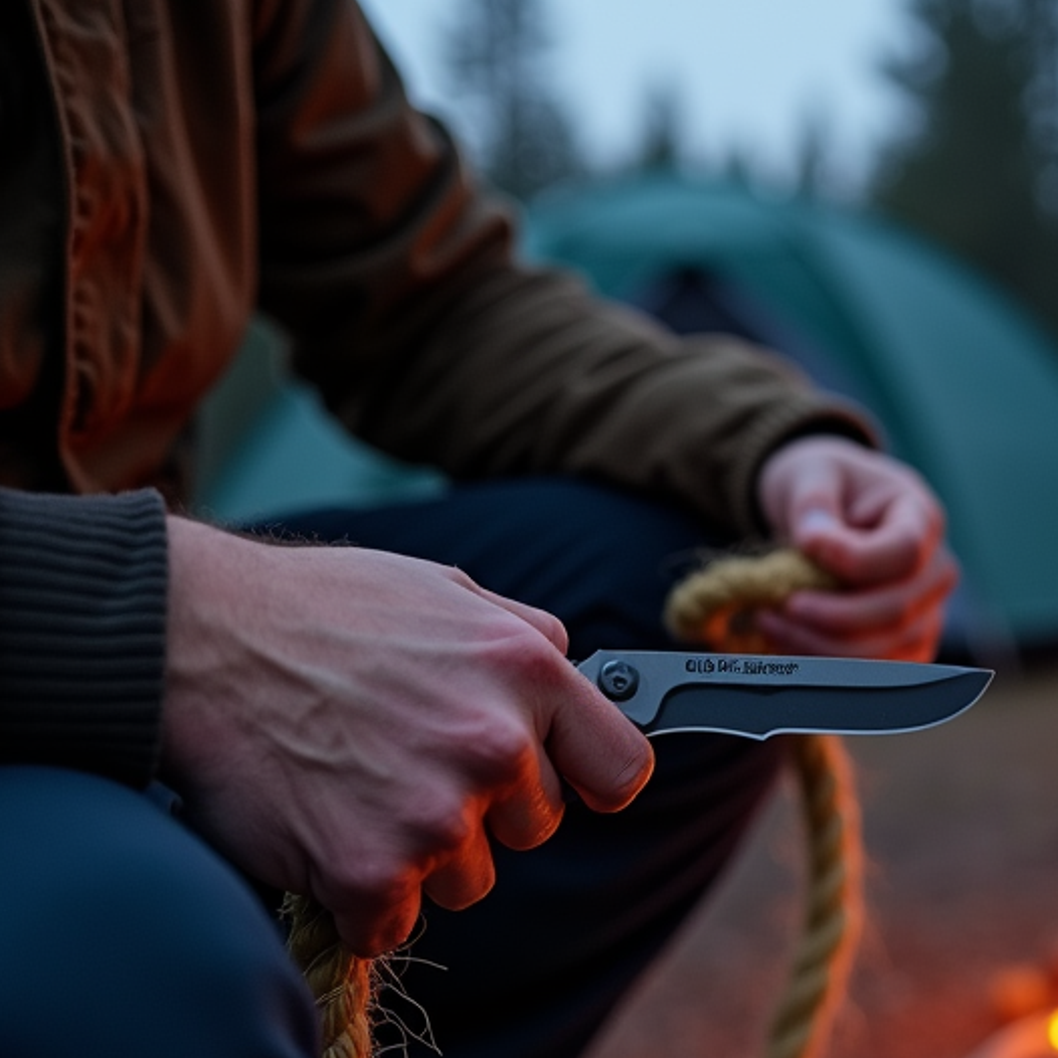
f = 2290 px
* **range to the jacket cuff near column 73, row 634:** 29.1 inches.
